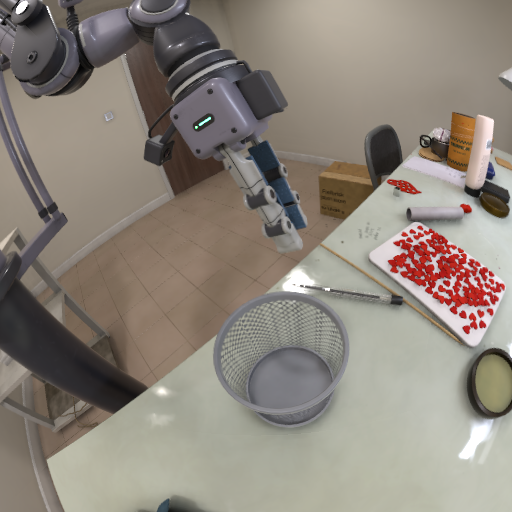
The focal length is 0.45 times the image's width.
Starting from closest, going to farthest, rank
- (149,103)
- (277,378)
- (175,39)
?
(175,39), (277,378), (149,103)

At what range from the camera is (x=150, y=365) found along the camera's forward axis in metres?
1.001

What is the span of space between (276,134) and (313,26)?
1475 millimetres

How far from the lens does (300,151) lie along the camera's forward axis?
8.345 feet

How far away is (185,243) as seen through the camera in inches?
69.03

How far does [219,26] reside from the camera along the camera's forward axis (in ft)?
5.874

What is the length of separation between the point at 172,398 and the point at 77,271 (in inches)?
94.49

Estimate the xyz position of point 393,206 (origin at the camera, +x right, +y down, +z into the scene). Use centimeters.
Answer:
(25.6, -9.2, 36.6)

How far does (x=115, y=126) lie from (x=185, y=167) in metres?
0.983

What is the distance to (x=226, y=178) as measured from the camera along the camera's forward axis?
263.1cm

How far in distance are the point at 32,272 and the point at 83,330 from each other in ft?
4.190

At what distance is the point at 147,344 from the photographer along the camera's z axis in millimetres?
1103

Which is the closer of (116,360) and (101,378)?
(101,378)

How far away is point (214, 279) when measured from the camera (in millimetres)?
1388

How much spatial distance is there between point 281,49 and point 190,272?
2.443 metres

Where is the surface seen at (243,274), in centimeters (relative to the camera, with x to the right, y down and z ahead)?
(-7.5, 11.1, 137.2)

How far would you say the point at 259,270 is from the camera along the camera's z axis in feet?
4.496

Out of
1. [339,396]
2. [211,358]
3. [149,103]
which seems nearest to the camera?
[339,396]

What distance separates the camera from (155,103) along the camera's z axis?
1898 millimetres

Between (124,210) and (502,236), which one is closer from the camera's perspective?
(502,236)

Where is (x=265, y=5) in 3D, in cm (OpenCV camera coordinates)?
(10.2, -269.3, 138.3)

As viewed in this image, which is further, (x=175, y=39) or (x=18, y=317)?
(x=18, y=317)

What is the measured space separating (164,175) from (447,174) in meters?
2.562
